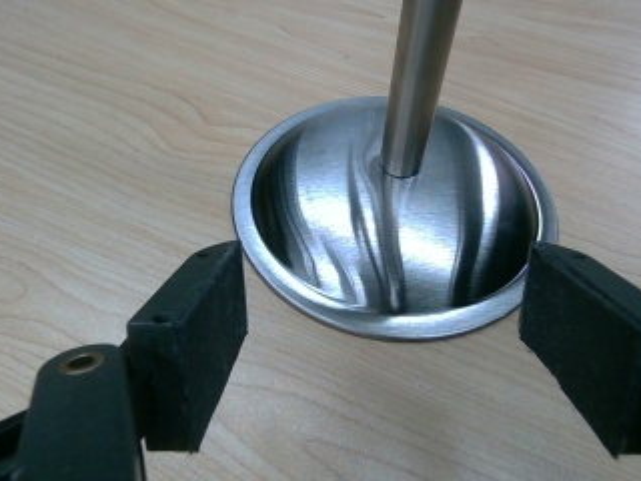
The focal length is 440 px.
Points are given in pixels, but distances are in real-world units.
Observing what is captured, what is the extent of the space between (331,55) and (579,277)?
23.8 centimetres

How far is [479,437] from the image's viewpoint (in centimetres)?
13.7

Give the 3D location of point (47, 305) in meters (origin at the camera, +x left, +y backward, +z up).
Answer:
(0.102, -0.168, -0.024)

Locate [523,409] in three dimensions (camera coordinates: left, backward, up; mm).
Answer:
(-68, -142, -57)

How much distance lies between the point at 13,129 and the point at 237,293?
205 millimetres

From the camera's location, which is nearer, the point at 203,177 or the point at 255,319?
the point at 255,319

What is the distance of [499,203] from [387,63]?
132 mm

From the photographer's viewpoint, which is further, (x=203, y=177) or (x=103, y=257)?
(x=203, y=177)

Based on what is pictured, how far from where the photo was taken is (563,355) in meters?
0.082

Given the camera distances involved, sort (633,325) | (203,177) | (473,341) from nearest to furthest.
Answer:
(633,325), (473,341), (203,177)

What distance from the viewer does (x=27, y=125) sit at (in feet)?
0.769

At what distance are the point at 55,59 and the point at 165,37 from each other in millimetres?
66

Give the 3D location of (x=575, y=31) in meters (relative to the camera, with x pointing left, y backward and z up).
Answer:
(-0.184, -0.300, 0.151)

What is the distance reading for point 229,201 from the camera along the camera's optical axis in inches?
7.89

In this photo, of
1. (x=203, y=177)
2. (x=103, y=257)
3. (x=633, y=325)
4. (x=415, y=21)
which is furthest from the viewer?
(x=203, y=177)

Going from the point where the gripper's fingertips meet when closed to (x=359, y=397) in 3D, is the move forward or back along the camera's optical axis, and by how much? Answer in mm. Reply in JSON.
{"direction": "forward", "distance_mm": 34}

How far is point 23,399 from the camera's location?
0.147 meters

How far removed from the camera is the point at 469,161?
20.2 centimetres

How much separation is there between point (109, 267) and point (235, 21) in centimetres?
20.7

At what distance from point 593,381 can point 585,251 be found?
0.129 m

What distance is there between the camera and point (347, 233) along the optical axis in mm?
179

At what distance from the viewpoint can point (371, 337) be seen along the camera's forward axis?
158mm

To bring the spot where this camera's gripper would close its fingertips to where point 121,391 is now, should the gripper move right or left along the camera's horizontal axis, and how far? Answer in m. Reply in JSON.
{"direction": "left", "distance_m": 0.041}

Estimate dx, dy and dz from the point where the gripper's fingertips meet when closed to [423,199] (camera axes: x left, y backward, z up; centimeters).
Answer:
(-2.9, -7.5, 2.4)

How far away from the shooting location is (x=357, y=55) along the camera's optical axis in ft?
0.909

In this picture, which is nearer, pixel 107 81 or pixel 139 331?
pixel 139 331

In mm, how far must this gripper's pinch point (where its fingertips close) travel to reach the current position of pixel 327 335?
57
